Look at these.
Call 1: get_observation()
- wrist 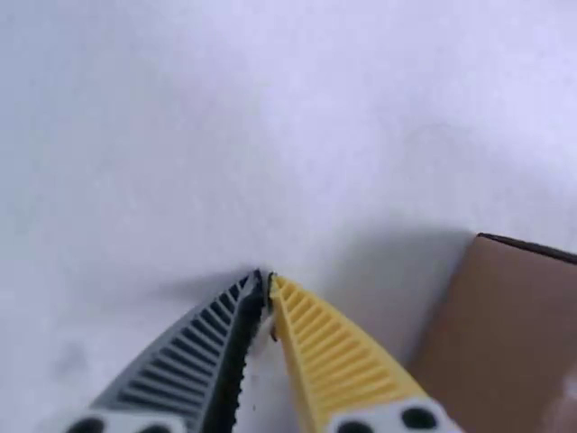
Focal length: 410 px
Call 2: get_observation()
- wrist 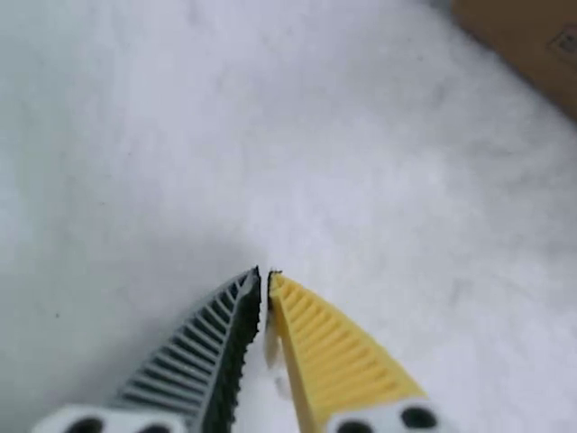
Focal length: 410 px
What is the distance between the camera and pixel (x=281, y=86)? 5.9 in
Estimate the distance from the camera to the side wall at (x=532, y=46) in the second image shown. 5.2 in
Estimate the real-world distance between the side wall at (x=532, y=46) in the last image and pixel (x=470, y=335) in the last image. 3.8 in
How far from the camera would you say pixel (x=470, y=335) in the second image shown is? 5.4 in
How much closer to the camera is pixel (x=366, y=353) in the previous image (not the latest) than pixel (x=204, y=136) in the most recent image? 2.0 in
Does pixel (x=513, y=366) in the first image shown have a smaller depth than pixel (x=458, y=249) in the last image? Yes
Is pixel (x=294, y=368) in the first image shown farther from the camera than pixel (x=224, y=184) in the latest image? No
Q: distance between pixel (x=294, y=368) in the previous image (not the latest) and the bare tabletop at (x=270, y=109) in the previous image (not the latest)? 3.4 in
